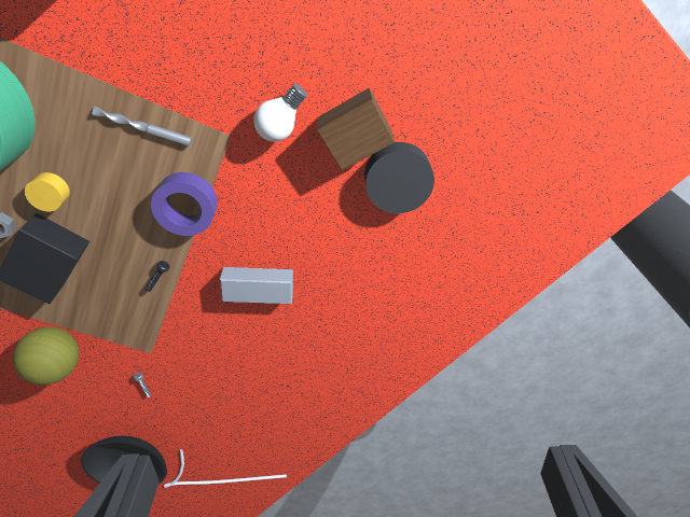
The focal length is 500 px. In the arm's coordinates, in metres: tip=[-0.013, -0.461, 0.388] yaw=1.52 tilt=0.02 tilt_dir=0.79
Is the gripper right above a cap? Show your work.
Cap: pixel (399, 178)
Spot straight below the gripper: (335, 79)
Gap right in the image: about 0.049 m
Gap up in the image: about -0.075 m
Image right, in the arm's axes = (cos(yaw), sin(yaw)) = (cos(1.52), sin(1.52)) = (0.051, 0.999)
Image up, in the arm's axes = (-sin(yaw), cos(yaw)) = (-0.999, 0.051)
Move = gap right * image right + gap up * image up = 0.049 * (0.051, 0.999) + (-0.075) * (-0.999, 0.051) = (0.077, 0.045) m
Goal = tip + move = (-0.013, -0.461) + (0.077, 0.045) = (0.064, -0.416) m
Length of the move = sqrt(0.077^2 + 0.045^2) = 0.089 m
Lined up (within 0.02 m)? 0.089 >= 0.02, so no
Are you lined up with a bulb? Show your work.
Bulb: pixel (278, 114)
Spot straight below the gripper: (335, 79)
Gap right in the image: about -0.043 m
Gap up in the image: about -0.017 m
Image right, in the arm's axes = (cos(yaw), sin(yaw)) = (cos(1.52), sin(1.52)) = (0.051, 0.999)
Image up, in the arm's axes = (-sin(yaw), cos(yaw)) = (-0.999, 0.051)
Move = gap right * image right + gap up * image up = -0.043 * (0.051, 0.999) + (-0.017) * (-0.999, 0.051) = (0.015, -0.044) m
Goal = tip + move = (-0.013, -0.461) + (0.015, -0.044) = (0.002, -0.505) m
Length of the move = sqrt(0.015^2 + (-0.044)^2) = 0.046 m
Lined up (within 0.02 m)? 0.046 >= 0.02, so no
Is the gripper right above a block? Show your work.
Block: pixel (355, 129)
Spot straight below the gripper: (335, 79)
Gap right in the image: about 0.012 m
Gap up in the image: about -0.028 m
Image right, in the arm's axes = (cos(yaw), sin(yaw)) = (cos(1.52), sin(1.52)) = (0.051, 0.999)
Image up, in the arm's axes = (-sin(yaw), cos(yaw)) = (-0.999, 0.051)
Move = gap right * image right + gap up * image up = 0.012 * (0.051, 0.999) + (-0.028) * (-0.999, 0.051) = (0.029, 0.011) m
Goal = tip + move = (-0.013, -0.461) + (0.029, 0.011) = (0.016, -0.450) m
Length of the move = sqrt(0.029^2 + 0.011^2) = 0.031 m
Lined up (within 0.02 m)? 0.031 >= 0.02, so no
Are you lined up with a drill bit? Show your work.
Drill bit: pixel (145, 127)
Spot straight below the gripper: (335, 79)
Gap right in the image: about -0.152 m
Gap up in the image: about -0.032 m
Image right, in the arm's axes = (cos(yaw), sin(yaw)) = (cos(1.52), sin(1.52)) = (0.051, 0.999)
Image up, in the arm's axes = (-sin(yaw), cos(yaw)) = (-0.999, 0.051)
Move = gap right * image right + gap up * image up = -0.152 * (0.051, 0.999) + (-0.032) * (-0.999, 0.051) = (0.024, -0.153) m
Goal = tip + move = (-0.013, -0.461) + (0.024, -0.153) = (0.011, -0.614) m
Length of the move = sqrt(0.024^2 + (-0.153)^2) = 0.155 m
Lined up (within 0.02 m)? 0.155 >= 0.02, so no
